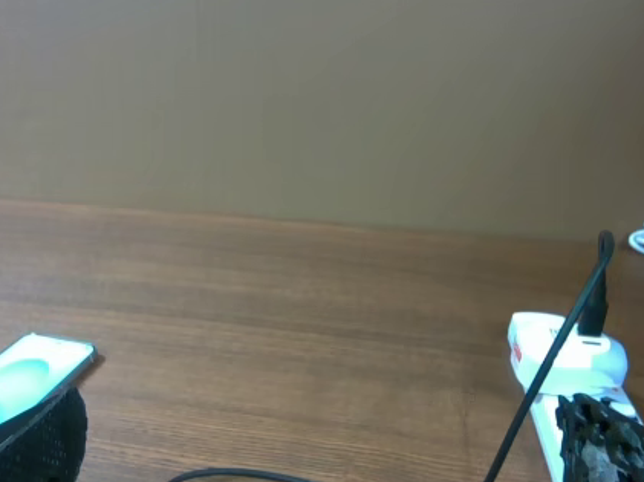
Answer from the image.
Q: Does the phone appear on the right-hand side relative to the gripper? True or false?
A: False.
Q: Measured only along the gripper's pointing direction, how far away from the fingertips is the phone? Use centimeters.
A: 22.4 centimeters.
